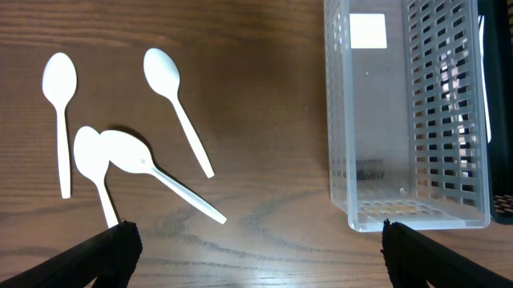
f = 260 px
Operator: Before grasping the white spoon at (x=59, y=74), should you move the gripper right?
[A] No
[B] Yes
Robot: A
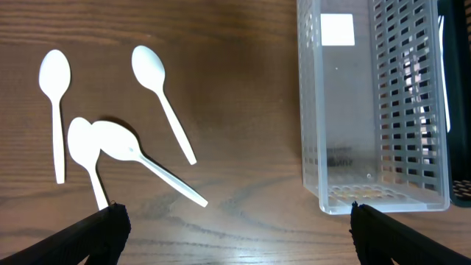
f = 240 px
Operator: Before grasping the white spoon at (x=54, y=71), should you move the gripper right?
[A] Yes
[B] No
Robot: B
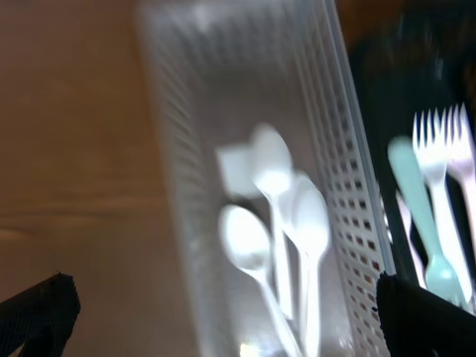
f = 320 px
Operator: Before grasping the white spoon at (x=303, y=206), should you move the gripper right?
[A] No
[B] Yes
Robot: B
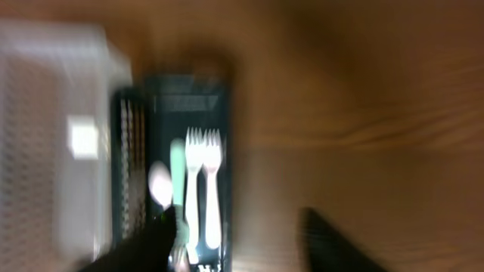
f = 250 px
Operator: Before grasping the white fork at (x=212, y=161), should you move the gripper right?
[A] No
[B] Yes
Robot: A
